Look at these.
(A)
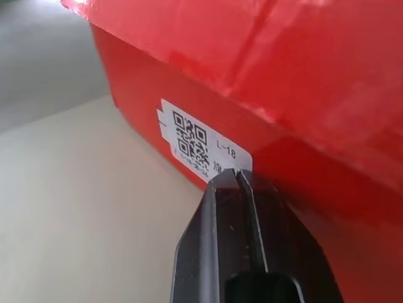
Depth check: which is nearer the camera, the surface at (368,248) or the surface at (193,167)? That would be the surface at (368,248).
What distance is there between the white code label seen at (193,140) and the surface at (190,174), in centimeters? Somewhere around 2.2 cm.
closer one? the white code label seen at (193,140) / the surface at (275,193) The closer one is the surface at (275,193).
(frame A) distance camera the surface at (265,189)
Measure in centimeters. Roughly 7.6 cm.
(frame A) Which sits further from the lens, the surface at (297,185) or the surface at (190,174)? The surface at (190,174) is further.
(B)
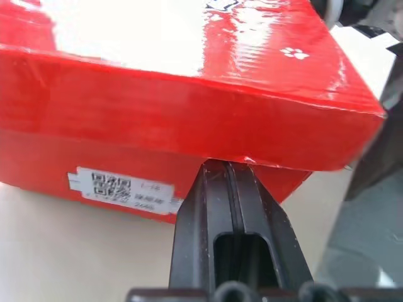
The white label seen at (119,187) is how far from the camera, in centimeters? Roughly 11.5 cm from the viewpoint.
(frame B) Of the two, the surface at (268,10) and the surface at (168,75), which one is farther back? The surface at (268,10) is the more distant one.
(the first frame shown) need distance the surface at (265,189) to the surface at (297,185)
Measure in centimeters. My estimate is 1.2 cm.
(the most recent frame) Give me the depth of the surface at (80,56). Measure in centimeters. 6.8 cm or so.
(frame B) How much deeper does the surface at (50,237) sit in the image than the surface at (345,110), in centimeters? 5.6 cm behind.
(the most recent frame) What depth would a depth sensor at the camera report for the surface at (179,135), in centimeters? 7.6 cm from the camera.
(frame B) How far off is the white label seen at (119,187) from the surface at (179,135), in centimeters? The distance is about 5.4 cm.
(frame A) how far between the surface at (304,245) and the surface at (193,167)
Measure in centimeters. I get 6.7 cm.
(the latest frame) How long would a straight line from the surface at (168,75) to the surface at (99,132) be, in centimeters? Straight line: 2.9 cm.
